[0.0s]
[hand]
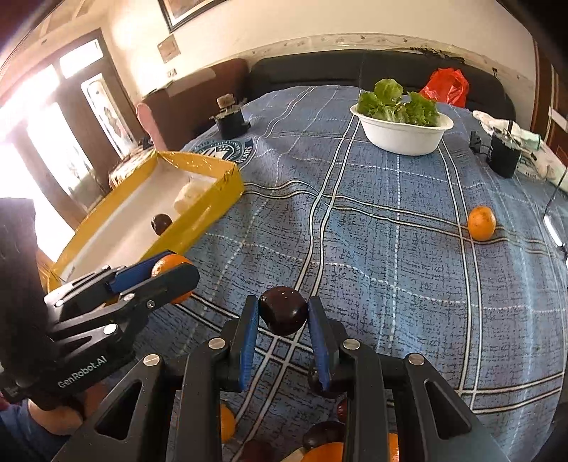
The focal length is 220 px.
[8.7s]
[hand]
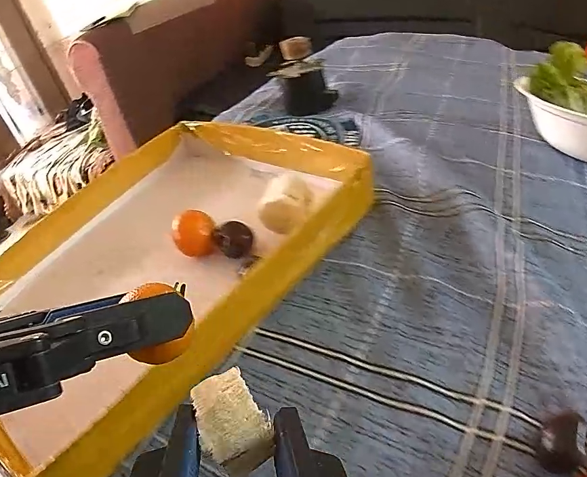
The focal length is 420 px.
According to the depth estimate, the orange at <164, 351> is 15.6 cm from the camera.
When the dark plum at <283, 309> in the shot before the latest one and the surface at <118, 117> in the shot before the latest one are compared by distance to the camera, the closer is the dark plum at <283, 309> in the shot before the latest one.
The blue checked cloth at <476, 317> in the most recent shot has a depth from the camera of 22.5 cm.
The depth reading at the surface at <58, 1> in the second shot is 233.3 cm.
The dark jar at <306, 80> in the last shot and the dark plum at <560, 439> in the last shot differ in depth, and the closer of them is the dark plum.
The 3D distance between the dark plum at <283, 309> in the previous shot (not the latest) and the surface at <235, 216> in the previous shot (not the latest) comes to 16.1 cm.
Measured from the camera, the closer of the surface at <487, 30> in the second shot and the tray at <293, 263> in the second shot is the tray at <293, 263> in the second shot.
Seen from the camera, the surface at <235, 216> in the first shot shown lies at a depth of 24.6 cm.
